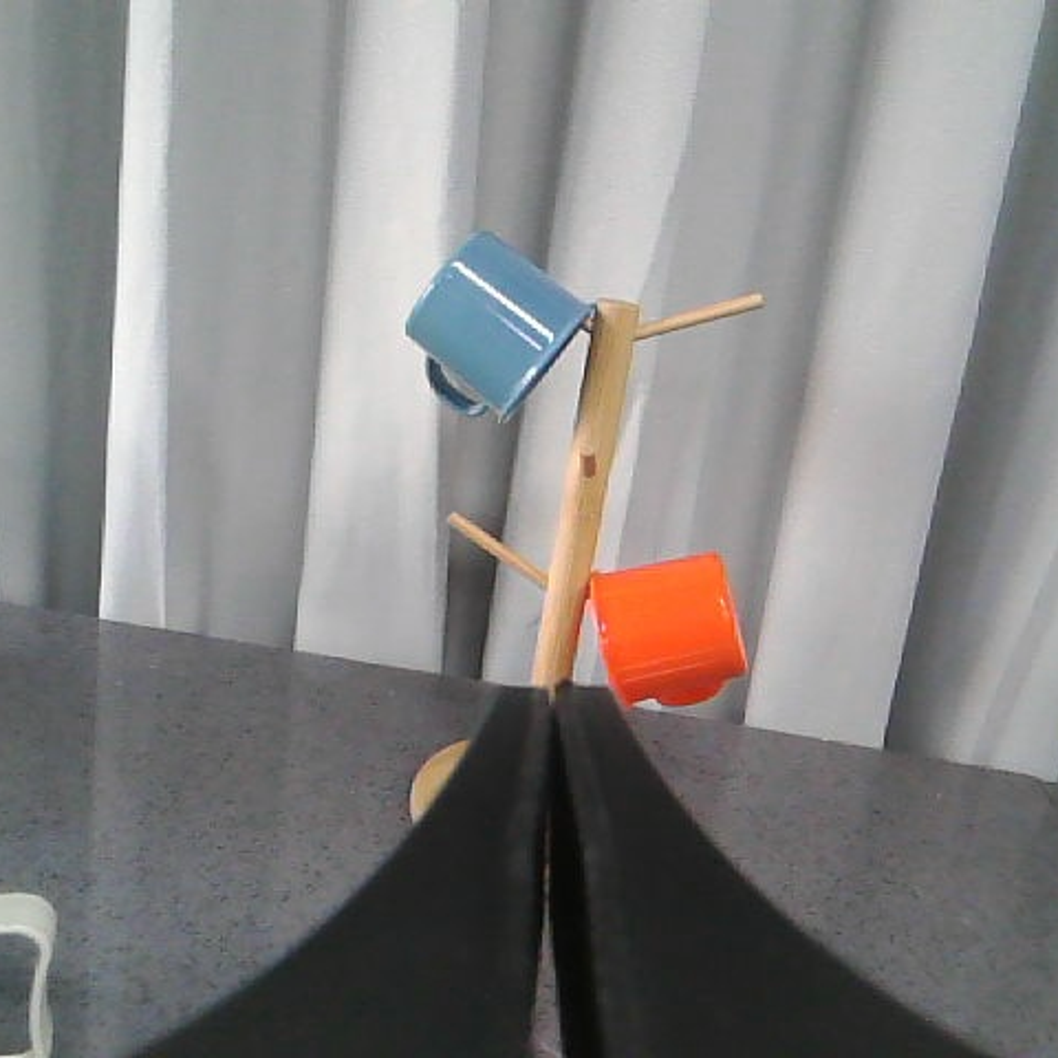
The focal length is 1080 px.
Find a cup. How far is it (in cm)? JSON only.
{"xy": [494, 320], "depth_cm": 50.4}
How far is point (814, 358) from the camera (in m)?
0.670
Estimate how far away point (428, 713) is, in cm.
69.2
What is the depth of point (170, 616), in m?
0.745
